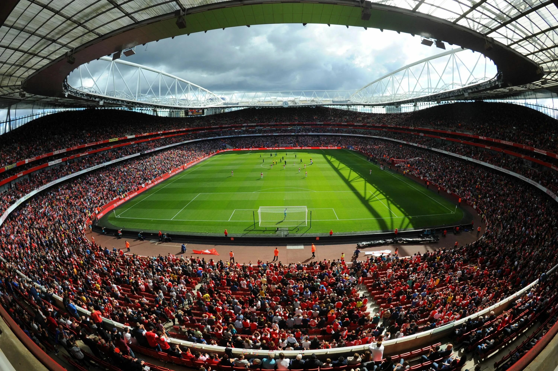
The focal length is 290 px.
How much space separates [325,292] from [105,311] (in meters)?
9.85

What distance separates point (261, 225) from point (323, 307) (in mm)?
16899

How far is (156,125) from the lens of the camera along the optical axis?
7031cm

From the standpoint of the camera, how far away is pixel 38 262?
1838cm

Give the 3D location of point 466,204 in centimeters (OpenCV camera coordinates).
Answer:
(2143, 222, 3334)

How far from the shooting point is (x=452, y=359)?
8.79 m

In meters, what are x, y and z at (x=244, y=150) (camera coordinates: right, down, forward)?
(-9.02, -9.21, 76.06)

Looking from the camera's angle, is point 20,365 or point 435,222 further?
point 435,222

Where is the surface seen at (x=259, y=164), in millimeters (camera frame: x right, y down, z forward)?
(-3883, -4177, 57875)

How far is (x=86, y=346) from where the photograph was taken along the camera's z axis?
9.57 meters

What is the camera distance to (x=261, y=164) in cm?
5791

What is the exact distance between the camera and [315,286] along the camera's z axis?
14.6 m

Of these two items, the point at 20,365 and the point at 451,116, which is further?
the point at 451,116

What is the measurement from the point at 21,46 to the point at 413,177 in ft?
155

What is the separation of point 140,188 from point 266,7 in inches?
1384

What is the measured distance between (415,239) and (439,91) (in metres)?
36.5

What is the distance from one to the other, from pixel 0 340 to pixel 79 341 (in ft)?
31.0

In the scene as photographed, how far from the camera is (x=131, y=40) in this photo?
17.7 metres

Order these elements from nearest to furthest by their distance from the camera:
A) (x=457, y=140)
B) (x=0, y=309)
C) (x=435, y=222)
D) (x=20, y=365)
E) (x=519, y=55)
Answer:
1. (x=20, y=365)
2. (x=0, y=309)
3. (x=519, y=55)
4. (x=435, y=222)
5. (x=457, y=140)

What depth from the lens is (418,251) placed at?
23.7 metres

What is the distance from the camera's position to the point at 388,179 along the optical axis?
45156mm

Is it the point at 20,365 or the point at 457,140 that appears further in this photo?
the point at 457,140

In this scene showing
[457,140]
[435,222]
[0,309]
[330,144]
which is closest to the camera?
[0,309]
